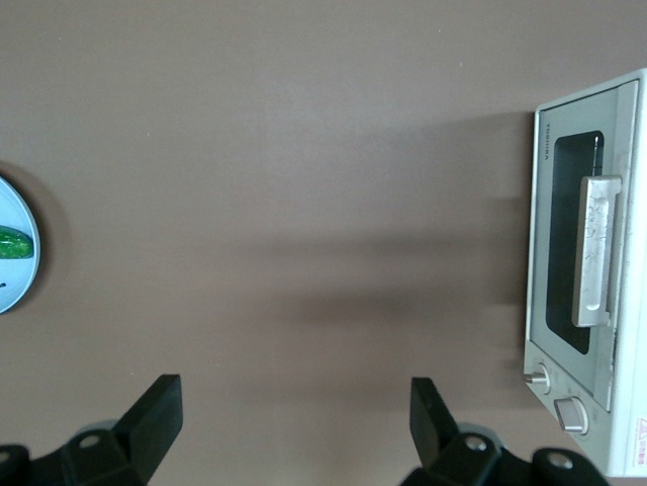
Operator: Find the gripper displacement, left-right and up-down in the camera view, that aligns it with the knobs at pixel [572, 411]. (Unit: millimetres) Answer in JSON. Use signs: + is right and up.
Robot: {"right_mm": 264, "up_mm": -152}
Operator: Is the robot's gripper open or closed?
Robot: It is open.
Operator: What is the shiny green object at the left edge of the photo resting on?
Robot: The green object is on a light blue round plate.
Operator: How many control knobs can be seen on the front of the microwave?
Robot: There are two knobs on the microwave.
